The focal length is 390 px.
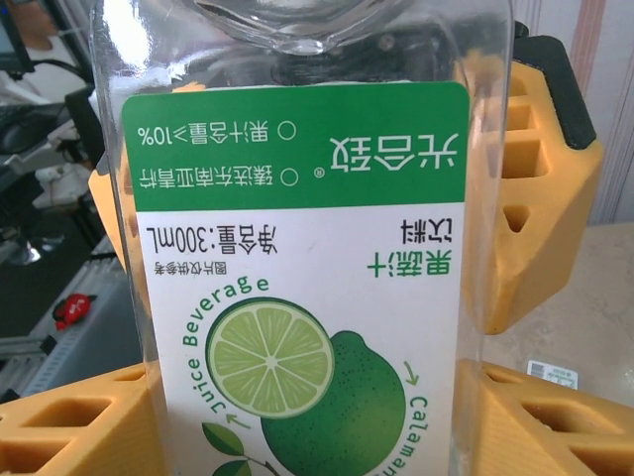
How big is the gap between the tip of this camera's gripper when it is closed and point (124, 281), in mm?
891

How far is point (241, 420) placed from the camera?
0.232 ft

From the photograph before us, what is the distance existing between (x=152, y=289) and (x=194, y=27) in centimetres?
4.3

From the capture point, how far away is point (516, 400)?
70mm

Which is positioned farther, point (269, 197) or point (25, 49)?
point (25, 49)

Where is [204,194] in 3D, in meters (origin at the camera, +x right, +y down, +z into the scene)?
(-0.017, -0.006, 0.062)

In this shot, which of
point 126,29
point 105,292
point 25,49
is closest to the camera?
point 126,29

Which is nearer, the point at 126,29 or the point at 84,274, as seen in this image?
the point at 126,29

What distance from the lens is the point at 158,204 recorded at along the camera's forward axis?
0.063 m

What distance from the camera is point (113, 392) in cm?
7.3

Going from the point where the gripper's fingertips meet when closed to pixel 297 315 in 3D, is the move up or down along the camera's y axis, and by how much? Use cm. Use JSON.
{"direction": "up", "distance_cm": 2.0}

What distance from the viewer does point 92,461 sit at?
57mm

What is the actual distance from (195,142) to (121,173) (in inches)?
0.55

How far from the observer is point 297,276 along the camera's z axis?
0.063m

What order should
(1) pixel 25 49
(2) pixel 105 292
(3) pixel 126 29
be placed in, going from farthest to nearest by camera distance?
(2) pixel 105 292, (1) pixel 25 49, (3) pixel 126 29

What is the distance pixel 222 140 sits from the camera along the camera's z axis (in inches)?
2.37

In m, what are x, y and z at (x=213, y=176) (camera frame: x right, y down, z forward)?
(-0.016, -0.009, 0.061)

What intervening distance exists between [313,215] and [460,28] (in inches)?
1.39

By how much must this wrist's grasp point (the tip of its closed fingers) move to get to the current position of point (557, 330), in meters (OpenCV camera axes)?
(0.351, 0.104, 0.467)

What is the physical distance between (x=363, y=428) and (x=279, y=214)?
4.1 cm

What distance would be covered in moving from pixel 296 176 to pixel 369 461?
54mm

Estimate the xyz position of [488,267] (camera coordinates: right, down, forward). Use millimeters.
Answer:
(30, 5, 66)

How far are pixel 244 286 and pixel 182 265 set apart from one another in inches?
0.42

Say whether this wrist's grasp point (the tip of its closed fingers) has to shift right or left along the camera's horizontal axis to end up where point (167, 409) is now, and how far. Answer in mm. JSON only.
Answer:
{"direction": "left", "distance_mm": 28}

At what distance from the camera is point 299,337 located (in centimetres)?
6.7

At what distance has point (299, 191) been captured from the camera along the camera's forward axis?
0.201 feet
